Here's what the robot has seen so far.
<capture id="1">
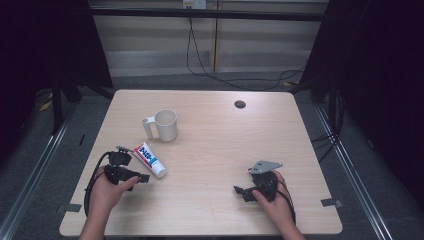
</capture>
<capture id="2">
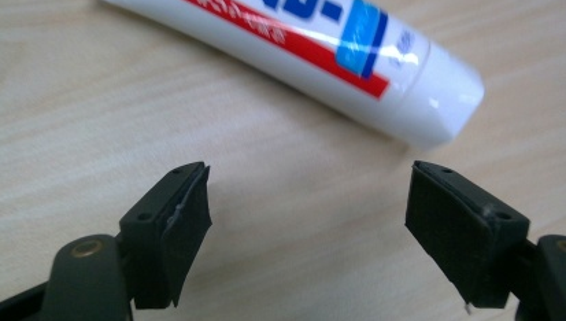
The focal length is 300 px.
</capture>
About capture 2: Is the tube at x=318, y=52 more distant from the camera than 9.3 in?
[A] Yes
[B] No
B
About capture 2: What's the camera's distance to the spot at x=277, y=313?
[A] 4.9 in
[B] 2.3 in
A
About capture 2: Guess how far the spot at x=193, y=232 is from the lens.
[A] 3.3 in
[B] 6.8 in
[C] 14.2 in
A
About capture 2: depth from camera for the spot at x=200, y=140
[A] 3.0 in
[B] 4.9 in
B
